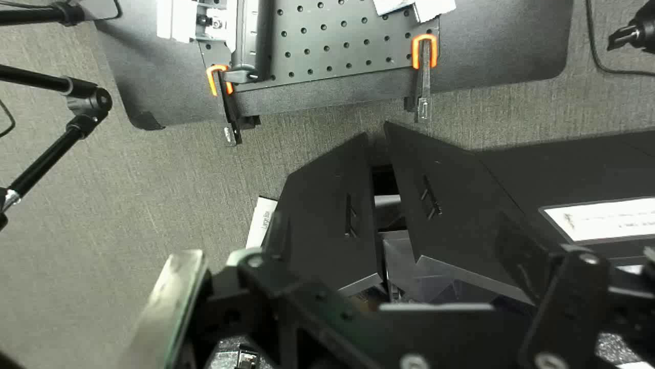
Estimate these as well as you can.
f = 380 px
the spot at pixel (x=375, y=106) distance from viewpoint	1.23 metres.
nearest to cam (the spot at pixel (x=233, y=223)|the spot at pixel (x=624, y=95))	The spot at pixel (x=624, y=95).
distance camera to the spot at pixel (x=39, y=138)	1.32 metres.
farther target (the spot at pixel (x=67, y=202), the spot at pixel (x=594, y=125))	The spot at pixel (x=67, y=202).
